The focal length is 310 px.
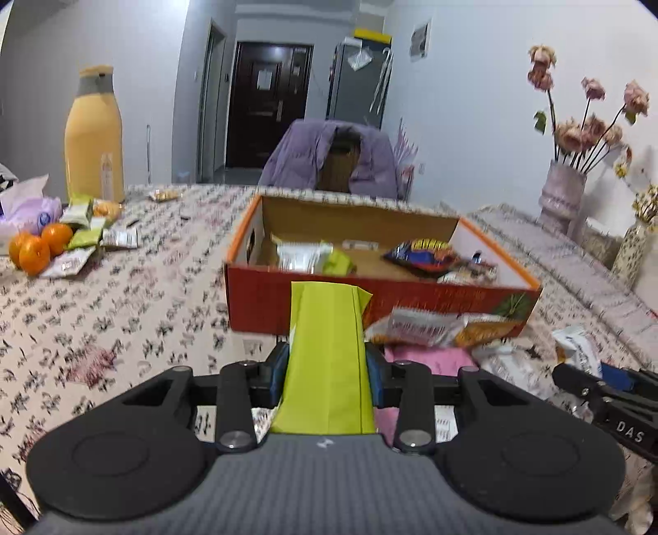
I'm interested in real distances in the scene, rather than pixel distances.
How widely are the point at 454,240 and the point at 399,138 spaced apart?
2.236 meters

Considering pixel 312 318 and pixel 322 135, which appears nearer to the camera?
pixel 312 318

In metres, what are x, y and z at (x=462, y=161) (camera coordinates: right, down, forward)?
(0.731, -0.605, 1.456)

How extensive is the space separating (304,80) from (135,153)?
2908 mm

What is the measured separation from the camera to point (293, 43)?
3.652 meters

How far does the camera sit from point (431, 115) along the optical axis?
5.902ft

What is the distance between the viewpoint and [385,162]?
50.01 inches

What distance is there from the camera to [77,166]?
0.436m

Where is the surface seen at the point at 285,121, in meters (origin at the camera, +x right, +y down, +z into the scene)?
(-0.630, -2.361, 4.316)

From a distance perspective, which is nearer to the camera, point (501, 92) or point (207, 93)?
point (501, 92)

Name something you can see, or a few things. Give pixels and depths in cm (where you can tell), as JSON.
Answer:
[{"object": "lime green snack packet", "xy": [327, 350], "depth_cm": 11.9}, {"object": "tall yellow bottle", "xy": [93, 136], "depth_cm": 42.8}, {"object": "red cardboard box", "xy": [370, 296]}, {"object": "purple jacket", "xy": [302, 156], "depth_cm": 122.3}]

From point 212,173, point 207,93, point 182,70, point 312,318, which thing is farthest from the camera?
point 212,173

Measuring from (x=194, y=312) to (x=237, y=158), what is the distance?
4.747m

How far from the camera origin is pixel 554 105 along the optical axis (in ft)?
2.414

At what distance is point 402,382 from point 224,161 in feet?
16.524

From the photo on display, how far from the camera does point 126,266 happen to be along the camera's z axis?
1.121 ft

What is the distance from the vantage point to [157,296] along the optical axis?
301mm

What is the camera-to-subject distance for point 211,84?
125.95 inches
